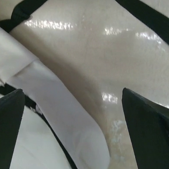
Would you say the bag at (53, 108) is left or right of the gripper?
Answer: left
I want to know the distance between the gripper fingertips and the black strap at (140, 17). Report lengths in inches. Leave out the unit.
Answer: 5.9
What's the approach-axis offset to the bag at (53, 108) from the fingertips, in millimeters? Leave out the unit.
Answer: 8
